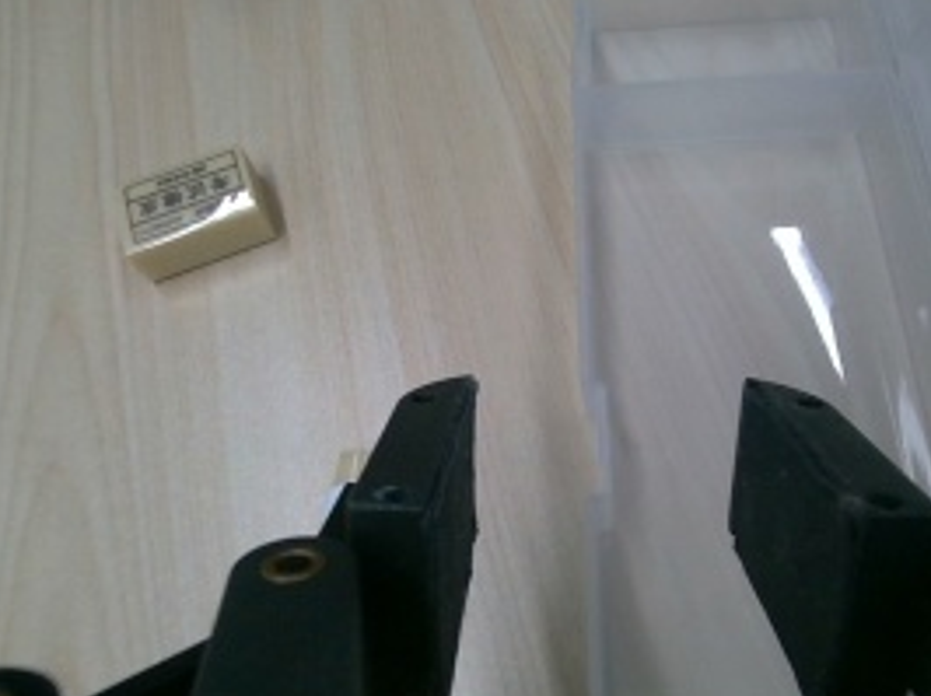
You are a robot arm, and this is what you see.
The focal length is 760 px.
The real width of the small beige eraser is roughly 1.3 in.
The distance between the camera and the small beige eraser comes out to 6.9 in.
